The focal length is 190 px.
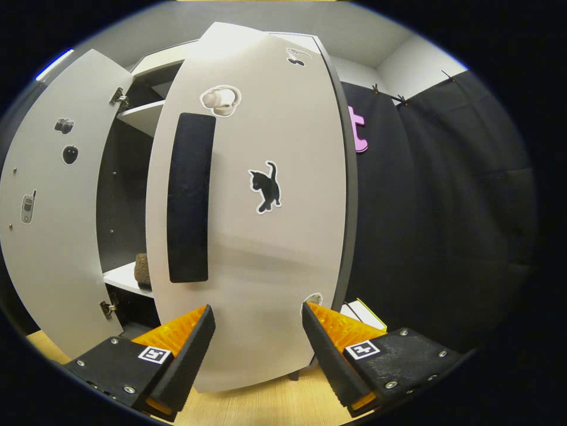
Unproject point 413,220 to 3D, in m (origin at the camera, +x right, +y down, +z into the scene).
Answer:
(0.670, 0.036, 0.796)

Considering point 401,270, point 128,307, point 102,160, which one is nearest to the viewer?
point 102,160

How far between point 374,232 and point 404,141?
24.08 inches

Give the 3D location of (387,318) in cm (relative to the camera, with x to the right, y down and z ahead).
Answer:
(60.7, 63.3, 76.7)

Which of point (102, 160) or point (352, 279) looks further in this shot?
point (352, 279)

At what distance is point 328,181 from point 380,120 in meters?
0.972

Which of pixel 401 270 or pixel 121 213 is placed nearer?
pixel 121 213

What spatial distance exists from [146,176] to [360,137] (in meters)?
0.963

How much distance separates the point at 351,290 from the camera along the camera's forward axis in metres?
0.802

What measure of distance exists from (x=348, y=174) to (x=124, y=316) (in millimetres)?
635

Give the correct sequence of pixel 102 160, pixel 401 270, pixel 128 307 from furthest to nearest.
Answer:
pixel 401 270 > pixel 128 307 > pixel 102 160

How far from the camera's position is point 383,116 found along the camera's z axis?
84.5 cm

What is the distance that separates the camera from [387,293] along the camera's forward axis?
78.2 cm

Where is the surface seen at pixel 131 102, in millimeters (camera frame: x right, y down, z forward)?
(-392, -355, 297)

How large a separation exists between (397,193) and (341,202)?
78.0 centimetres

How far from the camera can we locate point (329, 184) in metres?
0.220

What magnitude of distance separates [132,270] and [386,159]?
114.6cm

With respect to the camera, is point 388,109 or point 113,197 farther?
point 388,109

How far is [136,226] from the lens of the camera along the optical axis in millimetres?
438

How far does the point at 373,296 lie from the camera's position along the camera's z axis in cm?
78.9

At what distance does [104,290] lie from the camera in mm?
249

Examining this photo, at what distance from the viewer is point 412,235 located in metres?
0.791

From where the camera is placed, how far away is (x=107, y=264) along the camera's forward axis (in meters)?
0.293
